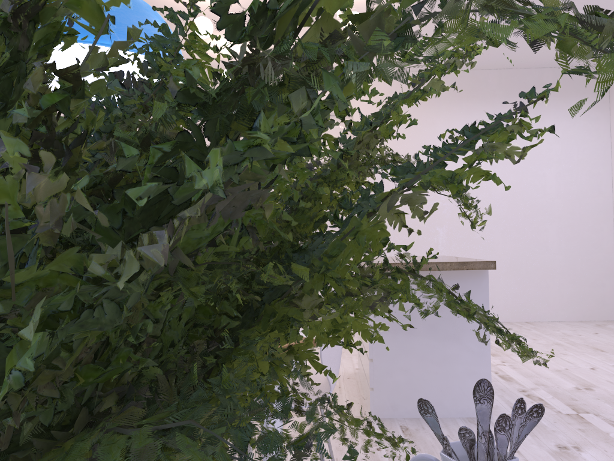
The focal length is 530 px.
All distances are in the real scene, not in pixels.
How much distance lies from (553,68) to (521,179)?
1332 mm

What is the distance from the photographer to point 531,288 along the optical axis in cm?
611

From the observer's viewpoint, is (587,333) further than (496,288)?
No

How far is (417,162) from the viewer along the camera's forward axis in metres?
0.22

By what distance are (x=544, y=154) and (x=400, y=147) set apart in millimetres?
1648

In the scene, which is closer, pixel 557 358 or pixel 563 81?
pixel 557 358

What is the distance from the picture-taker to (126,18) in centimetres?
127

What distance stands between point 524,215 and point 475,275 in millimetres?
3654

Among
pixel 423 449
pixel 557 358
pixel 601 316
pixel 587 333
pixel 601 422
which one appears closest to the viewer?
pixel 423 449

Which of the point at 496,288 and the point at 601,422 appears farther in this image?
the point at 496,288

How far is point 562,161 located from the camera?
6.13m

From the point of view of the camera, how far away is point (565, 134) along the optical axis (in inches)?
242

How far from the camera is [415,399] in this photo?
9.41 feet

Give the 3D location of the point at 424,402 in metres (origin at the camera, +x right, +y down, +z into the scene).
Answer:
(0.11, 0.16, 0.51)

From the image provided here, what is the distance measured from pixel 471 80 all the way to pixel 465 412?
14.5 ft

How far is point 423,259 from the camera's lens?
10.3 inches

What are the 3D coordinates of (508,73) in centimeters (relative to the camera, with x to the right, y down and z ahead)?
(234, -182, 618)

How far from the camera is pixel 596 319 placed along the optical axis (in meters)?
6.08

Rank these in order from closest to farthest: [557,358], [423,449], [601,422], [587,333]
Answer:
[423,449]
[601,422]
[557,358]
[587,333]

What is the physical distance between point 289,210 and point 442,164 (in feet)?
0.31

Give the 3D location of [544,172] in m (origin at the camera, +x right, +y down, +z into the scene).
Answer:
(2.74, -0.67, 6.14)

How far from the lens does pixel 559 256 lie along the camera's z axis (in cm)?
611

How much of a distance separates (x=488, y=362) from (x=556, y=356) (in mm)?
1804
